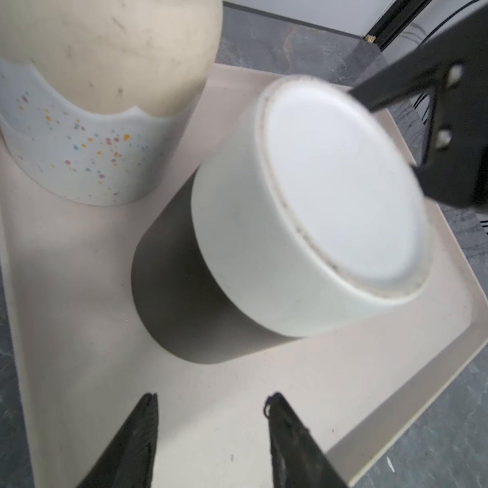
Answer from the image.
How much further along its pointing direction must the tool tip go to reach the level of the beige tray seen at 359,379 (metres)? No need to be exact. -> 0.07
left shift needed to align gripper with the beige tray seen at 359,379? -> No
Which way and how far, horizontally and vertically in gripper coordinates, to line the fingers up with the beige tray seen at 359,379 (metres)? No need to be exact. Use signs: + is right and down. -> [0.10, 0.07]
